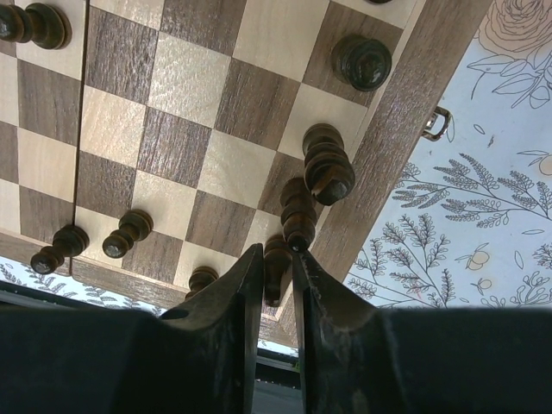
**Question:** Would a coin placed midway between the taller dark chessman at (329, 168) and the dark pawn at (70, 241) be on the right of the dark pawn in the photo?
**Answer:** Yes

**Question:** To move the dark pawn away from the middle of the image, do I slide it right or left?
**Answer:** Left

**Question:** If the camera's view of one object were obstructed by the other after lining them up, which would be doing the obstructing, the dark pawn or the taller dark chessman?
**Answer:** The taller dark chessman

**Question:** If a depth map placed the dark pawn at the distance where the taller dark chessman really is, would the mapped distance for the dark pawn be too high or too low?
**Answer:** Too low

